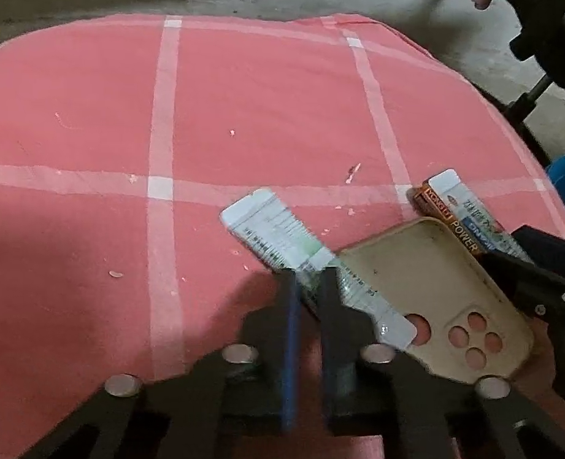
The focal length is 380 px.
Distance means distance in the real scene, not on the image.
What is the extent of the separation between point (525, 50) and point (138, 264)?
0.91 m

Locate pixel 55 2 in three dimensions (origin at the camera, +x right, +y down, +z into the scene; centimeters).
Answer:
(-61.2, -56.8, 72.1)

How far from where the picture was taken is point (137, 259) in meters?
0.11

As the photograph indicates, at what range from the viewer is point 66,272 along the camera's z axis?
0.334 feet

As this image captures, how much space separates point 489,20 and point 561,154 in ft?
1.93

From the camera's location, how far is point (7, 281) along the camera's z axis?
0.09 meters

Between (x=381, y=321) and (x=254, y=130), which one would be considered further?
(x=254, y=130)

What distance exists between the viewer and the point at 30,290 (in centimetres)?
9.4

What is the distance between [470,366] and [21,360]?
0.470 ft

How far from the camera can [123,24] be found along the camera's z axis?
16.1cm

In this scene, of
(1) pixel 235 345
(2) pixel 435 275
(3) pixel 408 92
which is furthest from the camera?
(3) pixel 408 92

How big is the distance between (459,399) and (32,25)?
1158 mm

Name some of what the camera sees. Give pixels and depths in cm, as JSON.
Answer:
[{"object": "beige phone case", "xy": [429, 298], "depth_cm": 13.1}, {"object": "pink checked bench", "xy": [56, 151], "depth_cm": 12.0}, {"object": "white-and-green sachet", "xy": [277, 227], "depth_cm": 13.3}, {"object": "battery", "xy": [446, 213], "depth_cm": 15.6}]

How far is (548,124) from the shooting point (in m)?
1.21

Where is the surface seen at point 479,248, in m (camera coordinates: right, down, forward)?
(0.086, 0.010, 0.149)

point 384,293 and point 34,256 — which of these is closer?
point 34,256

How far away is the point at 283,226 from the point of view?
13.4 cm

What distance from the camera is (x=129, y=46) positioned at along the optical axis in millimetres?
153
